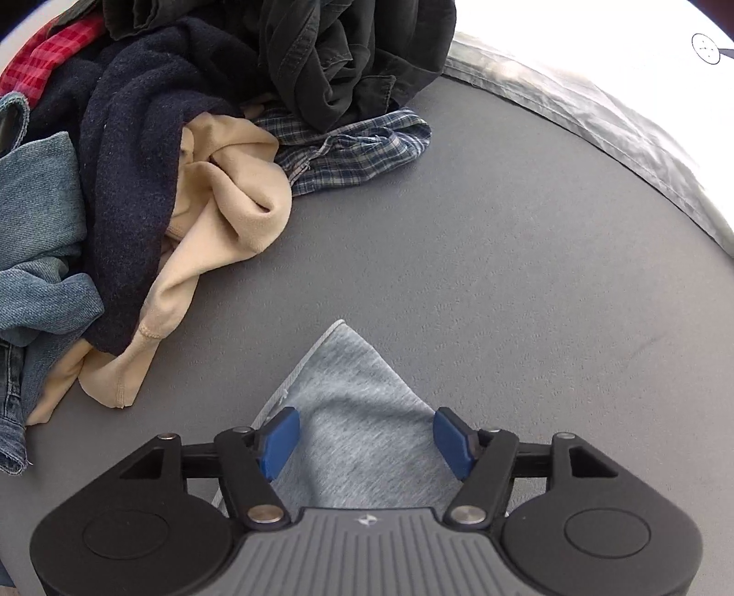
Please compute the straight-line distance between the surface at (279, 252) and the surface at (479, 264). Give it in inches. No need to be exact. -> 5 inches or so.
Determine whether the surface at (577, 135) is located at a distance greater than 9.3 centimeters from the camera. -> Yes
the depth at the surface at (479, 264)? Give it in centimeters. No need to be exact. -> Looks like 19 centimeters.
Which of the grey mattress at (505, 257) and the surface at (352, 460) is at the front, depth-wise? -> Closer: the surface at (352, 460)
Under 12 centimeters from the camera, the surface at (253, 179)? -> No
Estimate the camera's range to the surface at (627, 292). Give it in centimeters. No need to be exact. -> It's roughly 17 centimeters from the lens.
